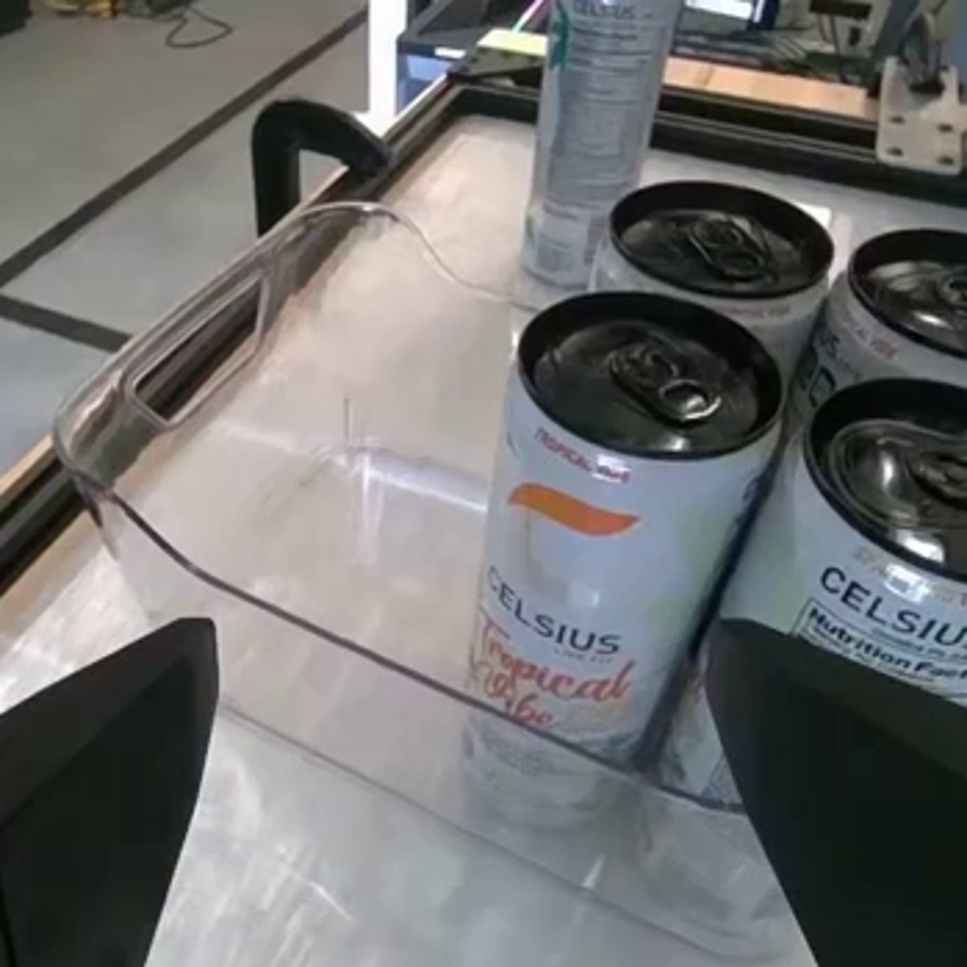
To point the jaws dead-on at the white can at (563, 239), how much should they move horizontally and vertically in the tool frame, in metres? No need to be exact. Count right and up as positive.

[0.07, 0.03]

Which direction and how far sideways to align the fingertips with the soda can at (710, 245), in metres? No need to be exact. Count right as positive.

0.07

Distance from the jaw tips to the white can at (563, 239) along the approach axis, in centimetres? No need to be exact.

33

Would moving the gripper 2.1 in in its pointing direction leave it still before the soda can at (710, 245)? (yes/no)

Yes

